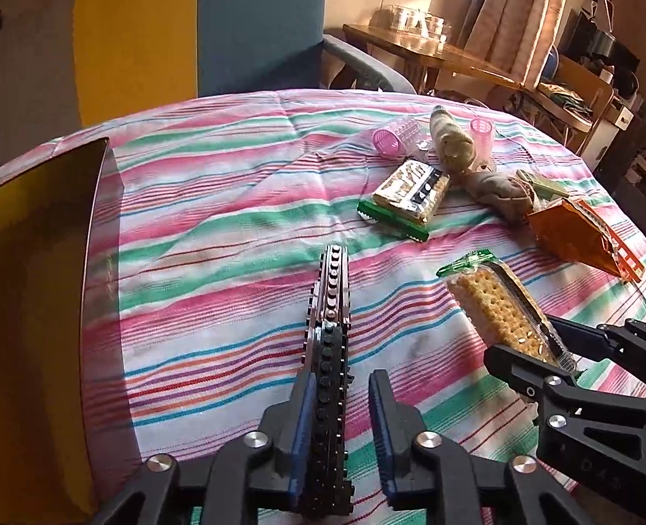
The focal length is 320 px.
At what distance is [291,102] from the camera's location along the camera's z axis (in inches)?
15.36

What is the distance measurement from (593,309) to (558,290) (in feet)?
0.15

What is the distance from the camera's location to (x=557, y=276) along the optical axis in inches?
9.46

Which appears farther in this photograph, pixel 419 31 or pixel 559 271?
pixel 419 31

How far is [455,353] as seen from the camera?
176 millimetres

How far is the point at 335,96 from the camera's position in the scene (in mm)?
423

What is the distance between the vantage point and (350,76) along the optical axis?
3.749 ft

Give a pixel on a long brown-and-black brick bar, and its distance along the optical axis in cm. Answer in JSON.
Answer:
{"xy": [329, 341], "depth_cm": 14.9}

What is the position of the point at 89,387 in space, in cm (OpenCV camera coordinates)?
(-9.5, 4.6, 9.4)

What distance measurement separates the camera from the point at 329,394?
12.7 centimetres

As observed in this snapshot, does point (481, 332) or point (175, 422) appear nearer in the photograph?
point (175, 422)

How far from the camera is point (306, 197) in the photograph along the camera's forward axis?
261 mm

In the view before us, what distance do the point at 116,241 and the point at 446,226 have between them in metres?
0.26

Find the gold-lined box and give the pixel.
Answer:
[14,326]

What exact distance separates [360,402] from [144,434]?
0.12 m

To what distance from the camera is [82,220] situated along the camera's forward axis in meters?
0.22

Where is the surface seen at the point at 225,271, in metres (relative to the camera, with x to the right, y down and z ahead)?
(-0.064, 0.005, 0.201)

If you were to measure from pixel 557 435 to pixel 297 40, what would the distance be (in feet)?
3.33
